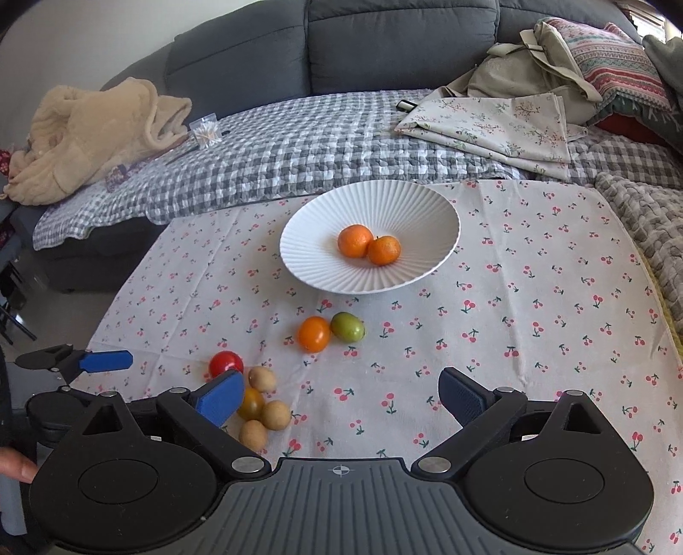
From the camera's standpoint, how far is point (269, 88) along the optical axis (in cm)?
84.7

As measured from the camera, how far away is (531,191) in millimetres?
386

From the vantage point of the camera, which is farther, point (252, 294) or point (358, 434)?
point (252, 294)

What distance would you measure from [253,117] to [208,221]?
0.459m

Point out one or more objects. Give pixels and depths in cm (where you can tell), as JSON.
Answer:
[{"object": "white ribbed bowl", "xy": [307, 252], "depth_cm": 38.0}, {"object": "dark yellow tomato", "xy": [251, 404]}]

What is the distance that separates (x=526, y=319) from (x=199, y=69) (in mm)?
1236

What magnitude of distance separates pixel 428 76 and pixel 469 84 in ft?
0.485

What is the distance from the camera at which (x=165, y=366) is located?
13.29 inches

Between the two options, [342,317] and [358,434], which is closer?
[358,434]

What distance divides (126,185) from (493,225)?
0.922 metres

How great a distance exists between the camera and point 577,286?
0.934ft

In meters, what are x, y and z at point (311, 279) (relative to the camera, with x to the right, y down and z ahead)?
(-0.032, -0.016, 0.327)

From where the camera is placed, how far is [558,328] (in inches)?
10.44

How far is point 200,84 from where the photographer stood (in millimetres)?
871

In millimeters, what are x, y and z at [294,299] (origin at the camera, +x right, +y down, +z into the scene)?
(-56, 4, 368)

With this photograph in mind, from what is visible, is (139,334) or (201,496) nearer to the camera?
(201,496)

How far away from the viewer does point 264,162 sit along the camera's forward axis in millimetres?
534

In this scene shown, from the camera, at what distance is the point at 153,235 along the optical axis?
0.650 meters
